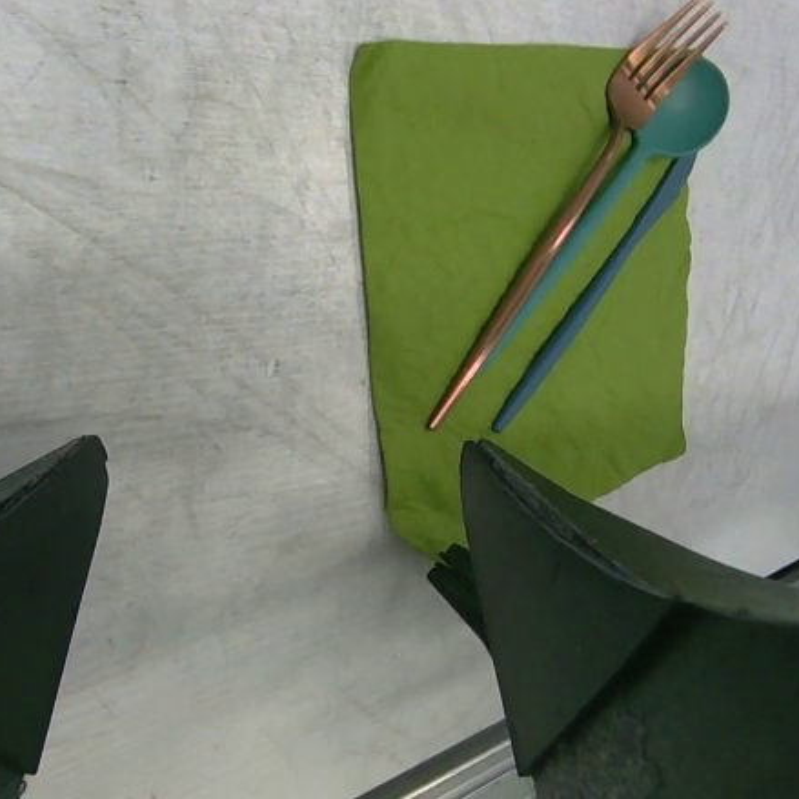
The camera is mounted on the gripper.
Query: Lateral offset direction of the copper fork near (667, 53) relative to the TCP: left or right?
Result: Hmm, right.
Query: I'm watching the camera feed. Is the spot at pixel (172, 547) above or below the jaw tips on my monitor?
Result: The spot at pixel (172, 547) appears below the jaw tips in the picture.
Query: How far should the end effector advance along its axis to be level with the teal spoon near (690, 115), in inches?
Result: Looks like 8.1 in.
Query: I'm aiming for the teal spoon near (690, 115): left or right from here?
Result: My answer: right.
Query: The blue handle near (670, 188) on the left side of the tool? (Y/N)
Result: N
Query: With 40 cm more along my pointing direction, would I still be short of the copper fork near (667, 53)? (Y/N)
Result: N
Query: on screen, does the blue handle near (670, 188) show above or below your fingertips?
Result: In the image, the blue handle near (670, 188) is above the fingertips.
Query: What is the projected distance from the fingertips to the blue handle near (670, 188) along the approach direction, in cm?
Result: Estimated 19.7 cm.
